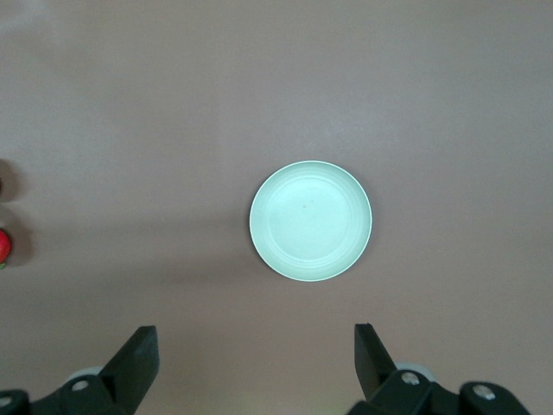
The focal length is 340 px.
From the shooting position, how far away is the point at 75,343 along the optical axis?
2.184ft

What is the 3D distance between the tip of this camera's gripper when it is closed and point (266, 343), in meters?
0.543

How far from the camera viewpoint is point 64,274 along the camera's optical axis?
648mm

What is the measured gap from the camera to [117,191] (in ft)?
2.061

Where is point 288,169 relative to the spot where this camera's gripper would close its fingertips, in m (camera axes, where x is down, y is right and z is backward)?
(-0.132, 0.028, -0.441)

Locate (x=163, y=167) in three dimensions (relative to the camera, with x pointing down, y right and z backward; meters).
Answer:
(-0.077, -0.214, -0.622)

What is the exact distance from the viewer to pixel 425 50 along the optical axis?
59.3cm

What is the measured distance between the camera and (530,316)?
654 millimetres

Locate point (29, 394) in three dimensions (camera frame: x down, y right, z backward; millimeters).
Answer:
(378, -507, -677)

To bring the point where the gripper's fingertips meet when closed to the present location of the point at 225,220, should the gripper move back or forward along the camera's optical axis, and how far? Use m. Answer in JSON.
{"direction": "forward", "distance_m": 0.470}

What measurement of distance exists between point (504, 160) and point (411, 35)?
11.28 inches

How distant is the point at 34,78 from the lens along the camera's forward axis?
60.3 centimetres

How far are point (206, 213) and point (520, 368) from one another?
698 mm

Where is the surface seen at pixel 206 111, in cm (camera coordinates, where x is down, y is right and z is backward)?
(-17.8, -13.1, -60.9)

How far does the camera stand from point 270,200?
24.40 inches

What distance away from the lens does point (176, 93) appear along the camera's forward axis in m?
0.605

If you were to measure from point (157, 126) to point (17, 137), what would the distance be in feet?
0.866

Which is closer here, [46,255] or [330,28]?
[330,28]

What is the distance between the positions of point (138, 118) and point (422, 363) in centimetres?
72.8

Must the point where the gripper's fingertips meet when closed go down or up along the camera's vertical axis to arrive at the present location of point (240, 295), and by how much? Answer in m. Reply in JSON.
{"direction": "down", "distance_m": 0.109}

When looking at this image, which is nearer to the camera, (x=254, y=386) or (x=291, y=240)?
(x=291, y=240)

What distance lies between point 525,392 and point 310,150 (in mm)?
657

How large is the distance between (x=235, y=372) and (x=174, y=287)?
21.3 centimetres

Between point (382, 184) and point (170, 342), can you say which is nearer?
point (382, 184)

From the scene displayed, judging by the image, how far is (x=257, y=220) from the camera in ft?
2.026
